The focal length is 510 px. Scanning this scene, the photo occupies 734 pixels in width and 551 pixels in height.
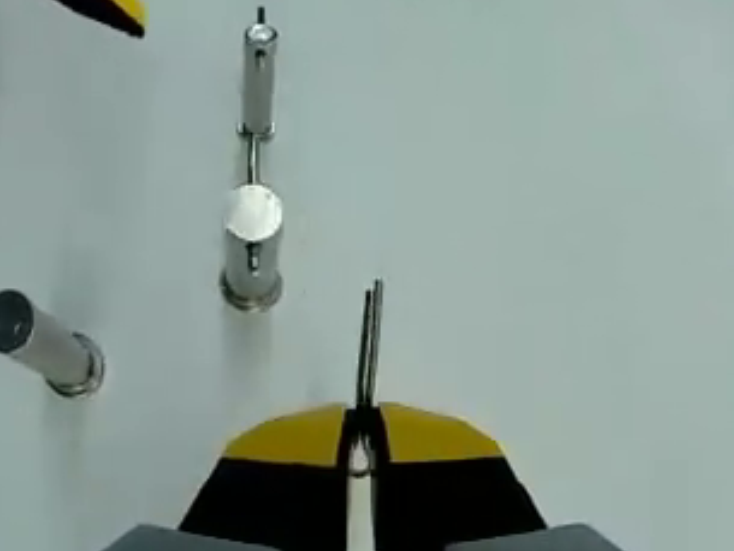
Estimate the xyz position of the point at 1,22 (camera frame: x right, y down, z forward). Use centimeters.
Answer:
(-22.7, -14.6, 22.5)

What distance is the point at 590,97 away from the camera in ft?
1.00

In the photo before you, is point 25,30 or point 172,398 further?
point 25,30

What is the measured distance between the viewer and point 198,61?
245 mm

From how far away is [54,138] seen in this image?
0.687 ft

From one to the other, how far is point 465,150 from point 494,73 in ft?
0.23

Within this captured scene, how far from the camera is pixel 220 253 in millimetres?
210

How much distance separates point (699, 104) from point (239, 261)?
385mm

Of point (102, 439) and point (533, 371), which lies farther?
point (533, 371)

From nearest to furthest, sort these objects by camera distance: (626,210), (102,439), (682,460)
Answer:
(102,439)
(682,460)
(626,210)

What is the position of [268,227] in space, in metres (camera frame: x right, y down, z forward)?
(-0.029, -0.014, 0.149)

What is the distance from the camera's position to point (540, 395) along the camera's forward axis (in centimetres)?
21.9

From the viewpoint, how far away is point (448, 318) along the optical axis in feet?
0.73

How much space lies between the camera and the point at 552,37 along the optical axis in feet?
1.05

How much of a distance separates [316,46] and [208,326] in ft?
0.55

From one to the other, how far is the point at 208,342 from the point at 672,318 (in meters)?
0.24

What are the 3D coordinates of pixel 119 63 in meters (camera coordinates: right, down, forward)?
(-0.134, -0.110, 0.234)

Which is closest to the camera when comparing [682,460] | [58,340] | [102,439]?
[58,340]

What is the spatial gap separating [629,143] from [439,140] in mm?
141

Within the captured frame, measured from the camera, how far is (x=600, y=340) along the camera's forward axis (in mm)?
236

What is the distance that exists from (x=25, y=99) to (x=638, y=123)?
15.07 inches

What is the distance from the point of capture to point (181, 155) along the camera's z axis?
0.22m
